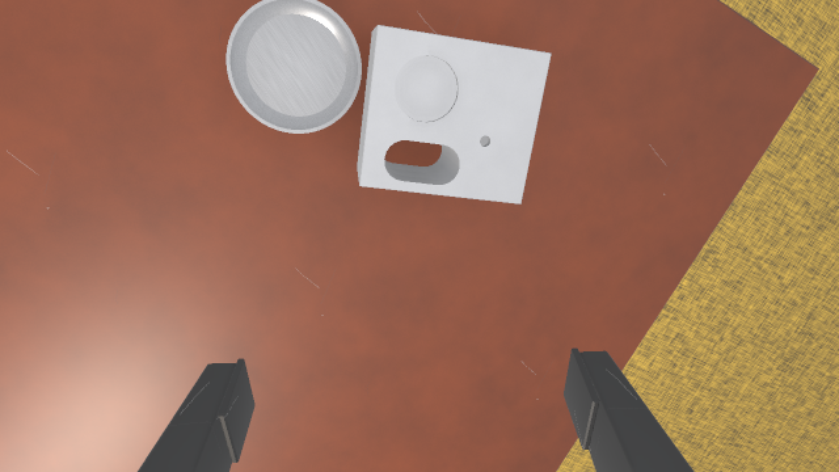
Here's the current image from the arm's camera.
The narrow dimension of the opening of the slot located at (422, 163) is 27 mm.
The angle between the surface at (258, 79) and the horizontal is 0°.
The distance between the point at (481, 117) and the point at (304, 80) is 134 mm.
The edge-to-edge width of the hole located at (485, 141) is 7 mm.
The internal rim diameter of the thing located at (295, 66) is 86 mm.
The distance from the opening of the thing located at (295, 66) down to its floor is 12 mm.
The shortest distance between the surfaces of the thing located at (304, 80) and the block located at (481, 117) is 5 mm.
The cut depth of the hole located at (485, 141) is 5 mm.
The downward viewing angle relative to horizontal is 71°.
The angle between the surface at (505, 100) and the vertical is 90°.
